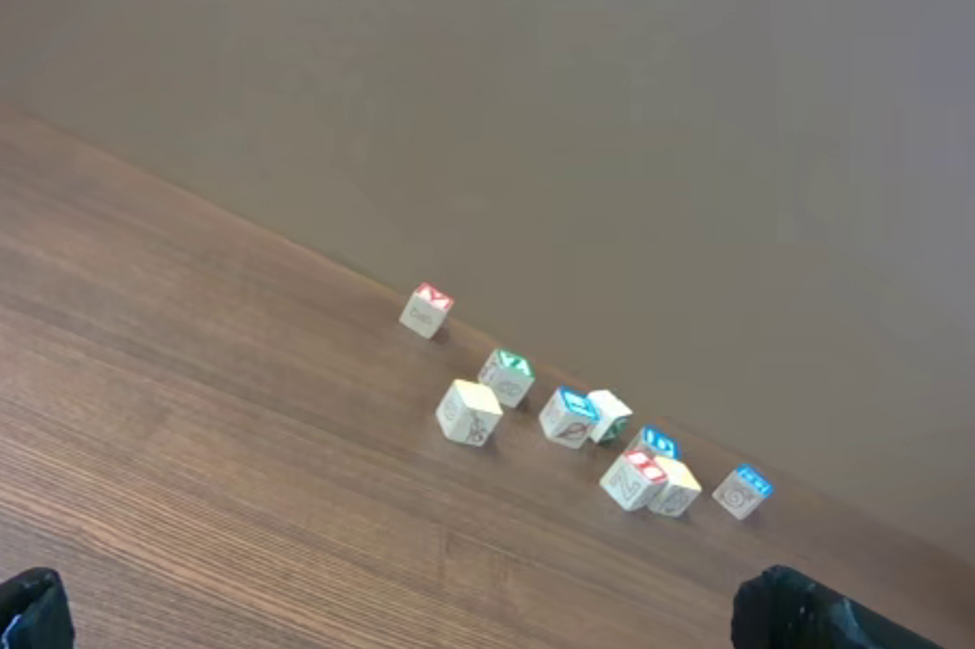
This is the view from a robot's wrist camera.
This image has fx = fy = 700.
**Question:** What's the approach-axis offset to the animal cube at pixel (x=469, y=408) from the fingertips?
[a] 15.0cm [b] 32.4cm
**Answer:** [b]

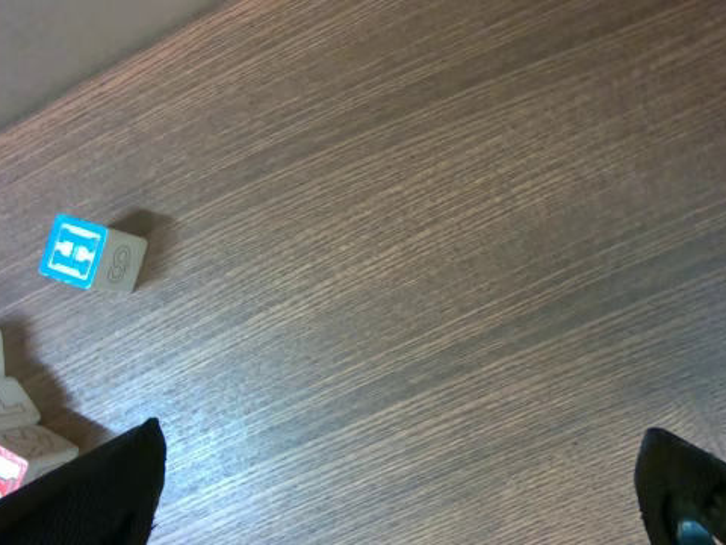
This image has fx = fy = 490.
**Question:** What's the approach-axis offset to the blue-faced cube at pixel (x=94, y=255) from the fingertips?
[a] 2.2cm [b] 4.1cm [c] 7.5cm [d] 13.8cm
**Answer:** [d]

